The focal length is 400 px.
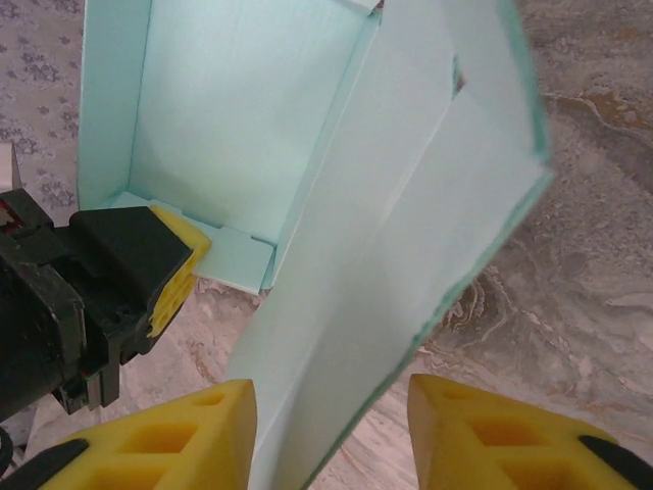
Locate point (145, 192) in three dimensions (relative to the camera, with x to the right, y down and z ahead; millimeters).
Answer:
(-108, -32, 236)

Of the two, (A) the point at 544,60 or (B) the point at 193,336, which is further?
(B) the point at 193,336

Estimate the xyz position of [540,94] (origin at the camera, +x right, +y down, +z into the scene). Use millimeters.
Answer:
(126, -90, 235)

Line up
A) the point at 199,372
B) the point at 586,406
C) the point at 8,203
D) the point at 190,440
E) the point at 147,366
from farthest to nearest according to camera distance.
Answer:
the point at 147,366 → the point at 199,372 → the point at 586,406 → the point at 8,203 → the point at 190,440

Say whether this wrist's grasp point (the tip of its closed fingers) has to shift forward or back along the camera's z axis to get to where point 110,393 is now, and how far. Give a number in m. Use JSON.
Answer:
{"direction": "forward", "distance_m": 0.100}

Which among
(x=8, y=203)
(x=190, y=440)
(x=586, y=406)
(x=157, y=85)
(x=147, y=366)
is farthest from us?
(x=147, y=366)

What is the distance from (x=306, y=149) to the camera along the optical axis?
0.715ft

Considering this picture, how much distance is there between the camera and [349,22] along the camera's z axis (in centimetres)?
18.8

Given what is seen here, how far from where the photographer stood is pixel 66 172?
586 millimetres

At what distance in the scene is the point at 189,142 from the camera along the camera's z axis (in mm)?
221

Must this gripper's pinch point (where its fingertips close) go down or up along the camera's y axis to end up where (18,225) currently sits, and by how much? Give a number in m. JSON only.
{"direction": "up", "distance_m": 0.043}

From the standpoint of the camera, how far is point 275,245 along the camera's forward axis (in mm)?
246

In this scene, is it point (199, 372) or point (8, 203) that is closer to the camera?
point (8, 203)

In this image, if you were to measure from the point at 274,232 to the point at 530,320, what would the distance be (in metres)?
0.152

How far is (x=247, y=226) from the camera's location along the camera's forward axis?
242 millimetres

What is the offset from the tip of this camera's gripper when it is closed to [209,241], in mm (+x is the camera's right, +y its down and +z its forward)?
(-66, -38, 127)

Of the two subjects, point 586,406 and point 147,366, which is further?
point 147,366

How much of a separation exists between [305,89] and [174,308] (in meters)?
0.137

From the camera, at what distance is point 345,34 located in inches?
7.50

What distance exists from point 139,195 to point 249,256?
76 millimetres

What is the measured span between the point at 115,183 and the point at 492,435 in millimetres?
225

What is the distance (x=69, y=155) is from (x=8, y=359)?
0.549 m

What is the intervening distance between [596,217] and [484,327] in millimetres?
82

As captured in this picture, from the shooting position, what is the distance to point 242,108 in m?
0.211

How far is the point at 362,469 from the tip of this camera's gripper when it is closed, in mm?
189

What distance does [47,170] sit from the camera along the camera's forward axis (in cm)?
56.8

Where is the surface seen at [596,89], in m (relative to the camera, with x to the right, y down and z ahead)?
(0.148, -0.086, 0.218)
